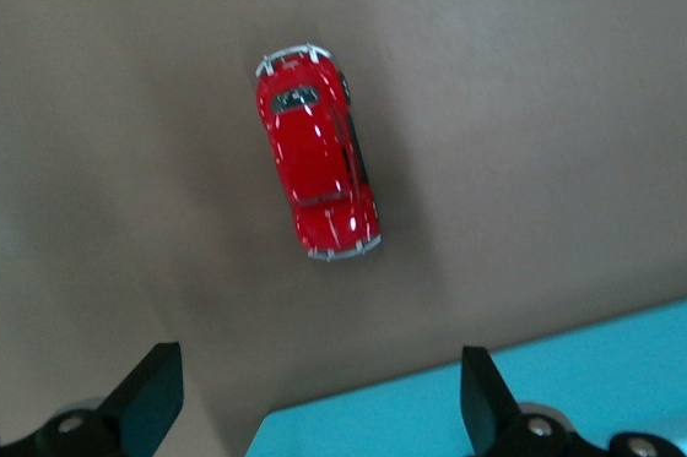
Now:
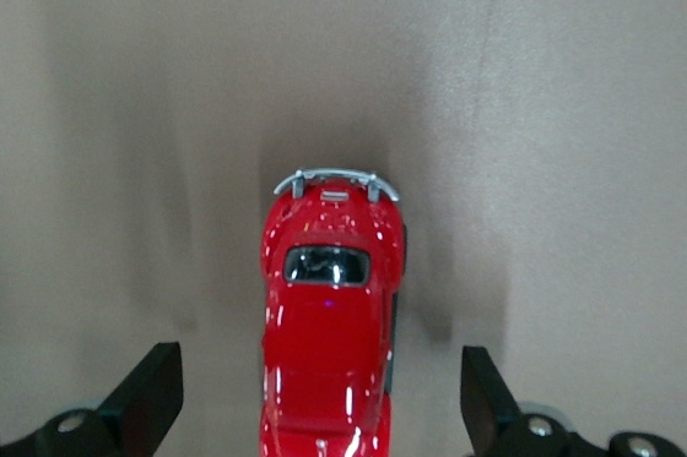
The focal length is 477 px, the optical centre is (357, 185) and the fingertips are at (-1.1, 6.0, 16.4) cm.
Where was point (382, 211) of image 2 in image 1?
[318, 62]
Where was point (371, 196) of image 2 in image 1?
[312, 58]
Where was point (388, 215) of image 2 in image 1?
[323, 63]
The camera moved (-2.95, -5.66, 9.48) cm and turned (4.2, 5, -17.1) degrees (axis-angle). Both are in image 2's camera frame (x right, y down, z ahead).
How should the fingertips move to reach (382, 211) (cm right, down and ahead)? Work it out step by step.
Match in image 1: (318, 62)
Lens distortion: small
Without the rotation = (318, 62) rotated by (-4.2, -5, 17.1) degrees = (310, 85)
Parallax in y = 85 - 211 = -126 px
Pixels from centre = 85 - 185 = -100 px
Depth = (focal length × move down - pixels from centre × move ahead) / parallax = (477 × (-5.66) - (-100) × 9.48) / (-126) = (-2699.82 - (-948)) / (-126) = -1751.82 / (-126) = 13.9 cm
Right of the camera = (x - centre x) × depth / focal length = (382 - 357) × 13.9 / 477 = 0.7 cm
Down from the camera = (y - centre y) × depth / focal length = (211 - 185) × 13.9 / 477 = 0.8 cm
From the fingertips = (right, down, depth) - fingertips = (0.7, 0.8, 13.9) - (-1.1, 6.0, 16.4) = (1.8, -5.2, -2.5) cm
Would the fingertips close on that exact spot? no
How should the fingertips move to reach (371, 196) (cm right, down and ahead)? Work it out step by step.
Match in image 1: (312, 58)
Lens distortion: small
Without the rotation = (312, 58) rotated by (-4.2, -5, 17.1) degrees = (305, 80)
Parallax in y = 80 - 196 = -116 px
Pixels from centre = 80 - 185 = -105 px
Depth = (focal length × move down - pixels from centre × move ahead) / parallax = (477 × (-5.66) - (-105) × 9.48) / (-116) = (-2699.82 - (-995.4)) / (-116) = -1704.42 / (-116) = 14.7 cm
Right of the camera = (x - centre x) × depth / focal length = (371 - 357) × 14.7 / 477 = 0.4 cm
Down from the camera = (y - centre y) × depth / focal length = (196 - 185) × 14.7 / 477 = 0.3 cm
From the fingertips = (right, down, depth) - fingertips = (0.4, 0.3, 14.7) - (-1.1, 6.0, 16.4) = (1.5, -5.7, -1.7) cm
Would the fingertips close on that exact spot? no
